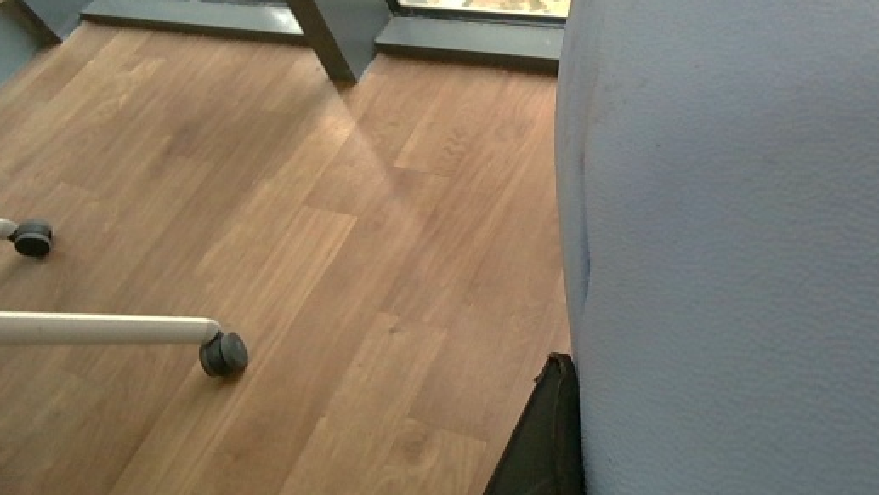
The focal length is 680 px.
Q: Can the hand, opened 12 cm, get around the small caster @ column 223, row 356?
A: Yep
